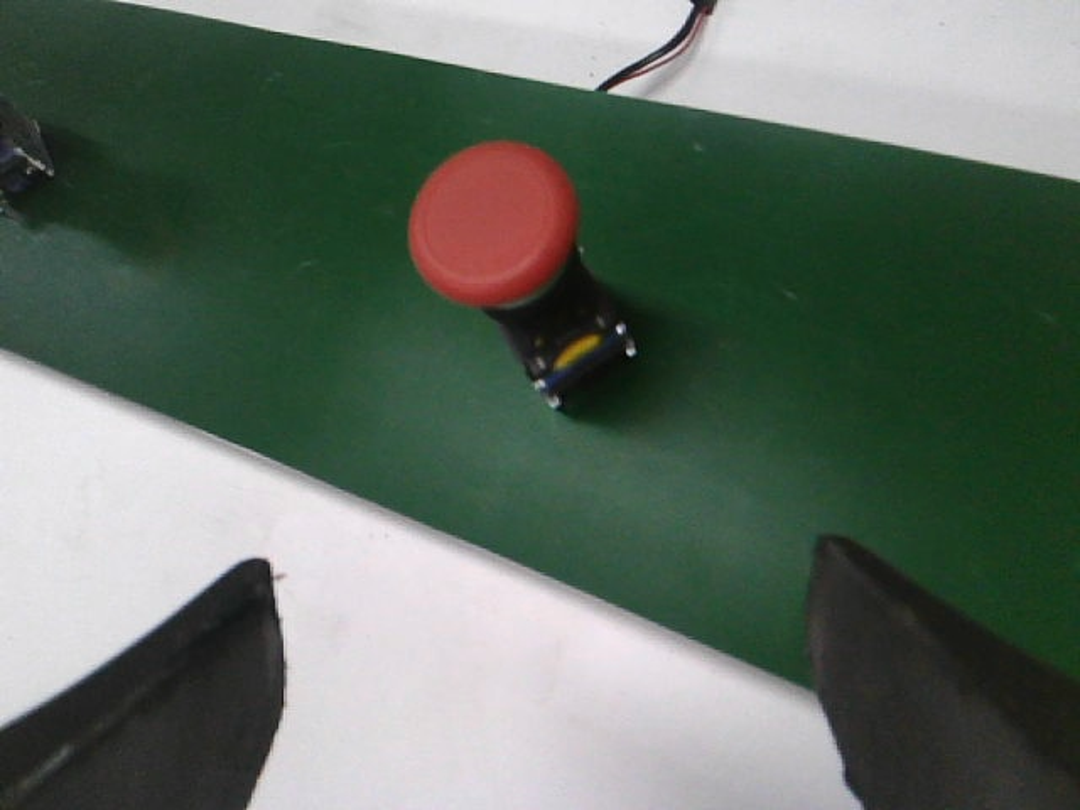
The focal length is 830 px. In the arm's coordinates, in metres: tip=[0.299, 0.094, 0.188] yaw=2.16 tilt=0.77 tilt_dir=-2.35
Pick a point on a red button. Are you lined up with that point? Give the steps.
Red button: at (493, 223)
Spot straight below the gripper: (658, 678)
Offset right in the picture ≈ -0.017 m
Offset up in the picture ≈ 0.083 m
Picture right, in the arm's axes = (cos(yaw), sin(yaw)) = (cos(2.16), sin(2.16)) = (-0.556, 0.831)
Picture up, in the arm's axes = (-sin(yaw), cos(yaw)) = (-0.831, -0.556)
Move = offset right × picture right + offset up × picture up = -0.017 × (-0.556, 0.831) + 0.083 × (-0.831, -0.556) = (-0.060, -0.060) m
Goal = tip + move = (0.299, 0.094) + (-0.060, -0.060) = (0.239, 0.034) m
Length of the move = √((-0.060)² + (-0.060)²) = 0.085 m
Lined up (within 0.02 m)? 0.085 ≥ 0.02, so no
